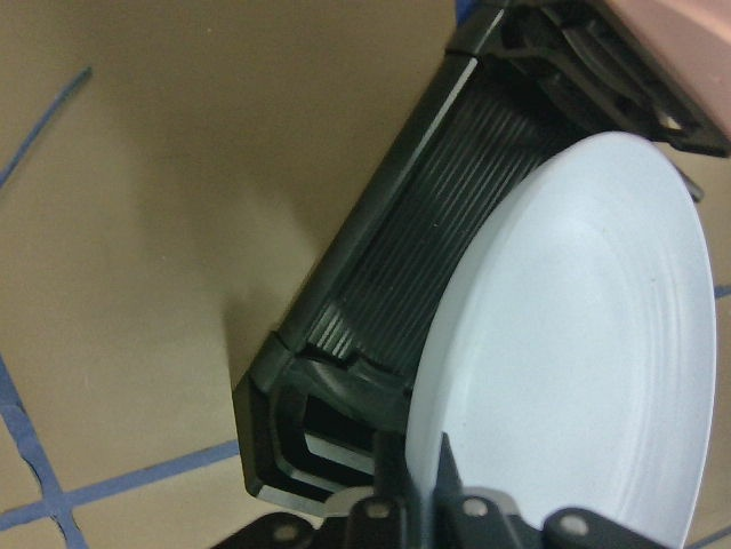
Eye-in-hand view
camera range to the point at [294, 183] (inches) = 9.7
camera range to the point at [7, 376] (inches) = 9.2
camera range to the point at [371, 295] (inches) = 10.2
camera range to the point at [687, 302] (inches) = 8.6
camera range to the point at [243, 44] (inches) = 8.8
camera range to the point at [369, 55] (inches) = 9.5
